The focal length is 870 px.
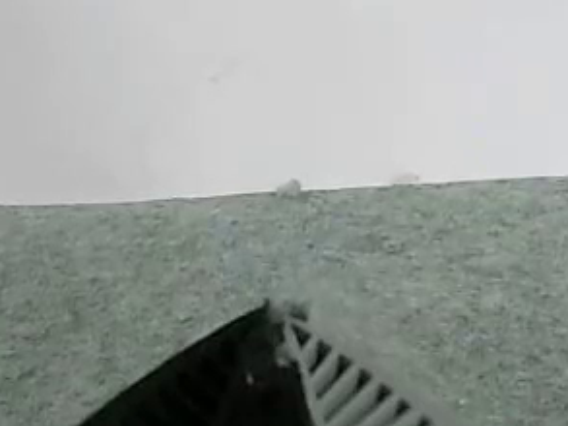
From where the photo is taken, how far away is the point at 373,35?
1.409 feet

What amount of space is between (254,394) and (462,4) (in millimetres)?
335

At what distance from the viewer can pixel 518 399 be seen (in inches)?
12.29

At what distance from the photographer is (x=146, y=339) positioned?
357 mm

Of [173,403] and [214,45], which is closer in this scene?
[173,403]

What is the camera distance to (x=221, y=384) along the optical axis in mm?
120

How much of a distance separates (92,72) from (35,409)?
18.4 centimetres

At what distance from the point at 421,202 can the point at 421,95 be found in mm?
54

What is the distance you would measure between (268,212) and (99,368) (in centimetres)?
13.3

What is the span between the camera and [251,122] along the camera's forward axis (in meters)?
0.45

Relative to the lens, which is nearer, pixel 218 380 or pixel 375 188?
pixel 218 380

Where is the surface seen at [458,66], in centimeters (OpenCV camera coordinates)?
(8.7, -7.3, 43.7)

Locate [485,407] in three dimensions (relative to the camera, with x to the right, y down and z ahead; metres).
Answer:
(0.071, 0.069, 0.309)

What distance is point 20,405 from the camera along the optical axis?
0.33 metres

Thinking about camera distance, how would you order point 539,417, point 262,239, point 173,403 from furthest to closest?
1. point 262,239
2. point 539,417
3. point 173,403

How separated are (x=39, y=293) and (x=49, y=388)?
67 millimetres

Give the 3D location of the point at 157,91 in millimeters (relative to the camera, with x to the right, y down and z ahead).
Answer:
(-64, -61, 445)

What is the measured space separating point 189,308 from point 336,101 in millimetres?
139

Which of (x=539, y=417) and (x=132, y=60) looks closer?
(x=539, y=417)

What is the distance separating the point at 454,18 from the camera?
425mm

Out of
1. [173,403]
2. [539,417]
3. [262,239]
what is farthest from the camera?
[262,239]

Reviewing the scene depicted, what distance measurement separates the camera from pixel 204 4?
1.387ft

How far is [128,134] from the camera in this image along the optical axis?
1.500 feet
